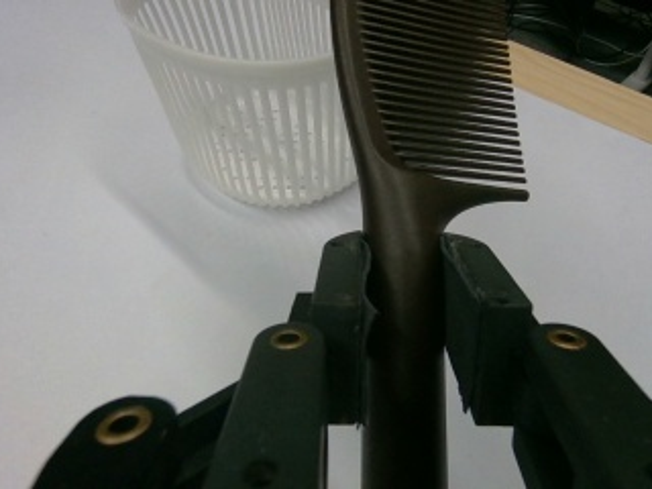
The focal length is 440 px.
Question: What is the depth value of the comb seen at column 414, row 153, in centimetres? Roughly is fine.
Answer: 9 centimetres.

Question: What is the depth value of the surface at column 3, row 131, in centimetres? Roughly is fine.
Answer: 32 centimetres.

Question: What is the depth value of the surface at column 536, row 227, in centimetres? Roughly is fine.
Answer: 24 centimetres.

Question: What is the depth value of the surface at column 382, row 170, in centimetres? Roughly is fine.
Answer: 8 centimetres.

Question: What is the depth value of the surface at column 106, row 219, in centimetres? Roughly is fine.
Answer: 26 centimetres.

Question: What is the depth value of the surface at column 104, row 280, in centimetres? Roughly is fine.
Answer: 24 centimetres.

